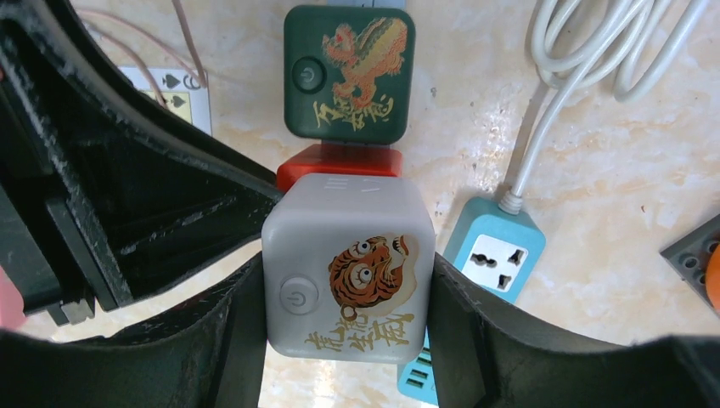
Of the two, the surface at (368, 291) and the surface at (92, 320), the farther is the surface at (92, 320).
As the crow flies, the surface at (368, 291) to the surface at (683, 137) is twenty-four centimetres.
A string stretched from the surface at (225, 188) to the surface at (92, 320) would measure thirty centimetres.
